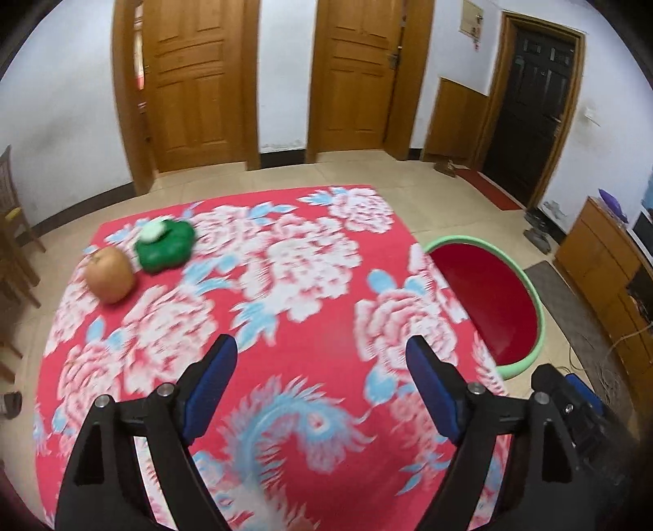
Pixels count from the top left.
### In this picture, how far from the camera is the red flowered tablecloth at column 265, row 286 in metres? Tell me briefly.
Roughly 0.273 m.

### I'd like the distance from the camera to point column 247, row 339. (in metres) Tell me briefly.
Roughly 0.226 m from the viewpoint.

### Find the distance between the brown round fruit at column 109, row 275 and the camera. (in metres) Tell me briefly.
0.203 m, roughly.

